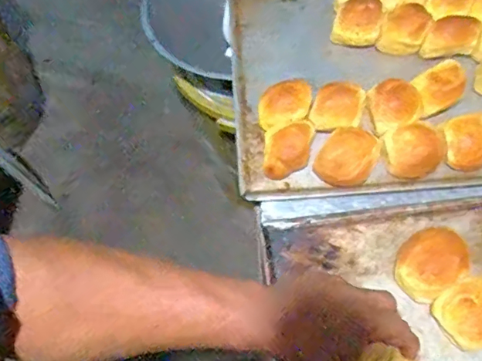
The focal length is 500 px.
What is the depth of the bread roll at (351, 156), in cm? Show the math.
Edge pixels: (365, 130), (329, 184)
Physical span ~ 7.3 cm
Span in pixels = sqrt((365 - 329)**2 + (184 - 130)**2) = 65 px
Depth = focal length * physical span / span in pixels = 500 * 7.3 / 65 = 56.2 cm
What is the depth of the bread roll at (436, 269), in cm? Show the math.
Edge pixels: (399, 286), (461, 236)
Physical span ~ 8.2 cm
Span in pixels = sqrt((461 - 399)**2 + (286 - 236)**2) = 80 px
Depth = focal length * physical span / span in pixels = 500 * 8.2 / 80 = 51.2 cm
